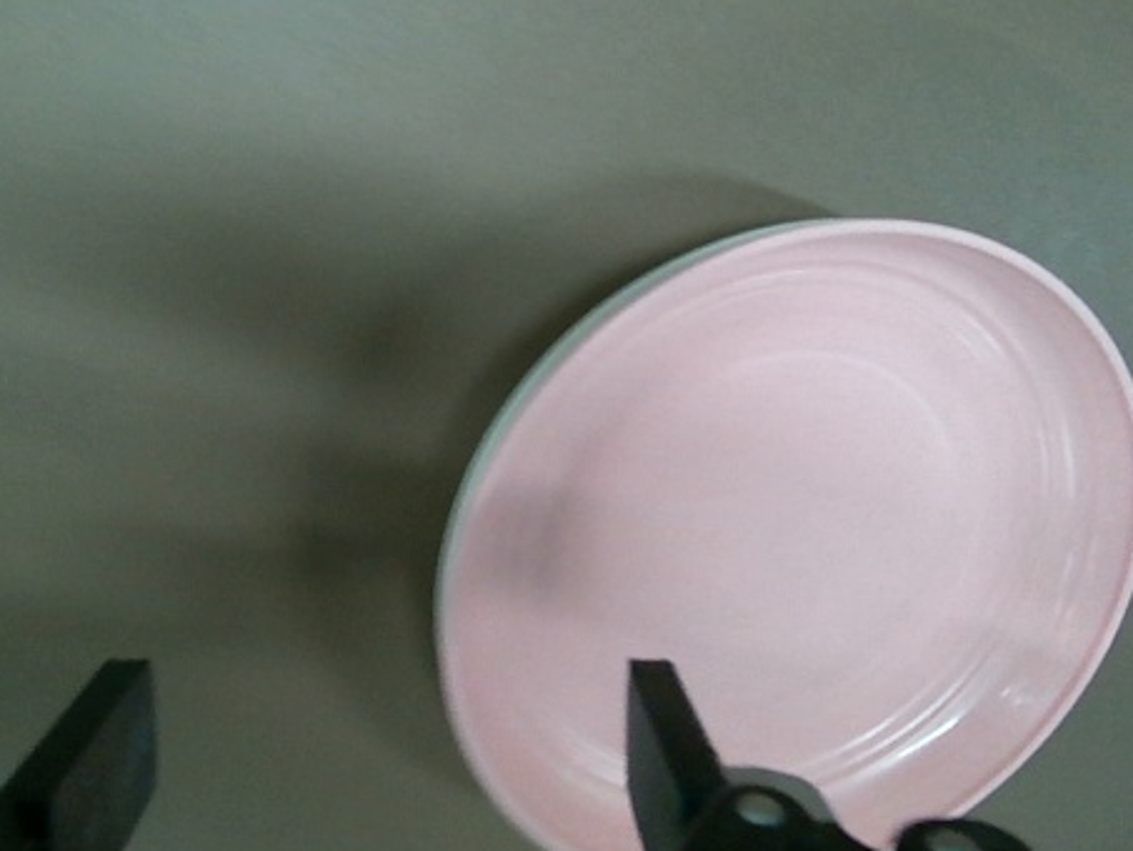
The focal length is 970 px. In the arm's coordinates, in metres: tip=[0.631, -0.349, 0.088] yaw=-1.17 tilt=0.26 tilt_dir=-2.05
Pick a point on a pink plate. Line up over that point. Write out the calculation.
Pink plate: pixel (829, 469)
Going straight down, the gripper lands at: (350, 468)
Gap right in the picture ≈ 0.131 m
Gap up in the picture ≈ -0.009 m
Picture right, in the arm's axes = (cos(yaw), sin(yaw)) = (cos(-1.17), sin(-1.17)) = (0.390, -0.921)
Picture up, in the arm's axes = (-sin(yaw), cos(yaw)) = (0.921, 0.390)
Move = gap right · picture right + gap up · picture up = 0.131 · (0.390, -0.921) + (-0.009) · (0.921, 0.390) = (0.043, -0.124) m
Goal = tip + move = (0.631, -0.349) + (0.043, -0.124) = (0.674, -0.473) m
Length of the move = √(0.043² + (-0.124)²) = 0.131 m
Lined up already (within 0.02 m)? 0.131 ≥ 0.02, so no
